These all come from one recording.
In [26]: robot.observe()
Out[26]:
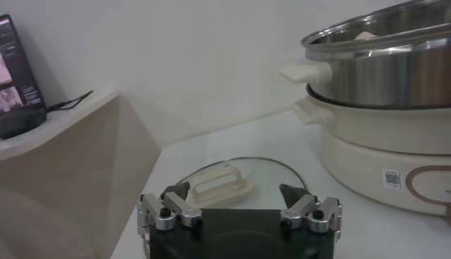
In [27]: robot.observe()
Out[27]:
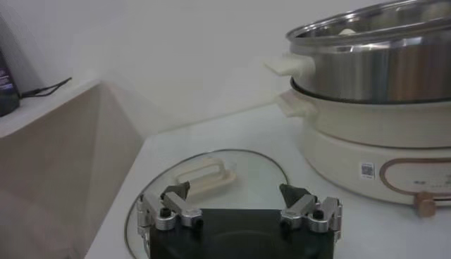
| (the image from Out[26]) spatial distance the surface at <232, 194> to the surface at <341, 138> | 7 inches. |
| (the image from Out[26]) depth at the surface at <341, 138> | 12 inches. |
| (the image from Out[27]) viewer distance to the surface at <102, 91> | 26 inches. |
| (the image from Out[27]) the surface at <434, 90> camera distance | 8 inches. |
